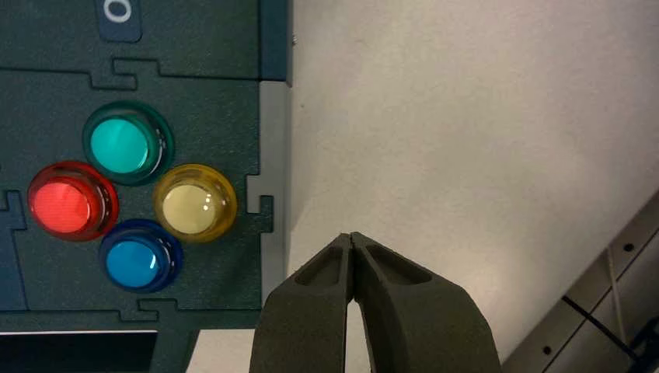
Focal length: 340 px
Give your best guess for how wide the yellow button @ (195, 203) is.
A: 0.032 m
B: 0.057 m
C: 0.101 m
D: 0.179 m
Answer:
A
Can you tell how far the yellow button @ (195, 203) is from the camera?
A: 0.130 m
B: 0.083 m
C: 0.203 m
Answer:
A
